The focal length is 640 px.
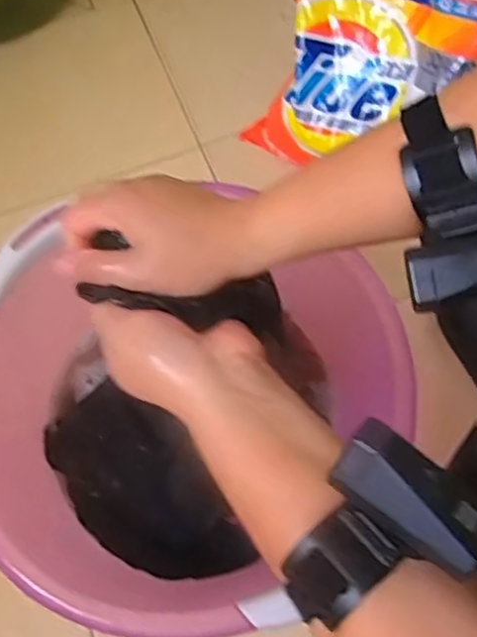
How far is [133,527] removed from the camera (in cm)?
60.5

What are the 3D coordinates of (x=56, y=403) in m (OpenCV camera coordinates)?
(-0.189, 0.088, 0.667)

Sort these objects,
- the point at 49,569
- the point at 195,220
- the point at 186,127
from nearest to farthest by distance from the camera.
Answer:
the point at 195,220 < the point at 49,569 < the point at 186,127

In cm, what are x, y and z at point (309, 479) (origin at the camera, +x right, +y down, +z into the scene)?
(3.4, 7.6, 30.7)

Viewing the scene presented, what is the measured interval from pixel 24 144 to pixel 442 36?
58.3 cm

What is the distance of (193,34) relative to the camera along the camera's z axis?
975 mm

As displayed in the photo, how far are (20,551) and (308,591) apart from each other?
29.5 cm

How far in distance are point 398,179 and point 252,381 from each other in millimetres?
127

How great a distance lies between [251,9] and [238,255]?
0.78 meters

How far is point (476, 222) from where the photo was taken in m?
0.32

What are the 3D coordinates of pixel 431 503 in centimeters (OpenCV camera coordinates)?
(7.9, 7.5, 26.5)

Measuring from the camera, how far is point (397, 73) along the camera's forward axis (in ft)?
2.33

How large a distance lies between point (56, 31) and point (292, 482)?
890 millimetres

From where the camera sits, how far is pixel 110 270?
364mm

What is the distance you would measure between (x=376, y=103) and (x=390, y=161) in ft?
1.44

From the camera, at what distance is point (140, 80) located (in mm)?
958

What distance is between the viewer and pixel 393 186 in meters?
0.33

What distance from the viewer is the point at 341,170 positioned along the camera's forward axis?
0.34 metres

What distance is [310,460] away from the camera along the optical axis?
31.4cm

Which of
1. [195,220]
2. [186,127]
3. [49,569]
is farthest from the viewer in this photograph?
[186,127]

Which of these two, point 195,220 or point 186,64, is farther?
point 186,64

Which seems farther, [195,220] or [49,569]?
[49,569]
